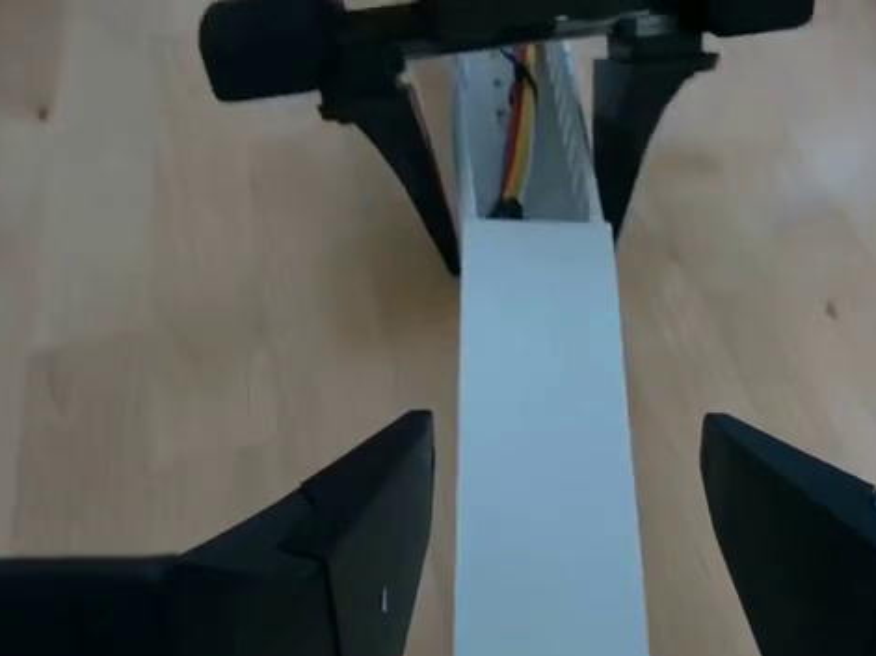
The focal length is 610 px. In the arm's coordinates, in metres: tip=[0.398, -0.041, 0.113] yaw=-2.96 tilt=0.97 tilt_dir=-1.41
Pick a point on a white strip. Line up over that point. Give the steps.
White strip: pixel (547, 569)
Where the gripper would land: (534, 548)
Gap right in the image ≈ 0.004 m
Gap up in the image ≈ -0.006 m
Image right, in the arm's axes = (cos(yaw), sin(yaw)) = (cos(-2.96), sin(-2.96)) = (-0.984, -0.181)
Image up, in the arm's axes = (-sin(yaw), cos(yaw)) = (0.181, -0.984)
Move = gap right * image right + gap up * image up = 0.004 * (-0.984, -0.181) + (-0.006) * (0.181, -0.984) = (-0.005, 0.005) m
New position = tip + move = (0.398, -0.041) + (-0.005, 0.005) = (0.393, -0.036) m
Length of the move = sqrt((-0.005)^2 + 0.005^2) = 0.007 m
Already lined up (within 0.02 m)? 0.007 < 0.02, so yes
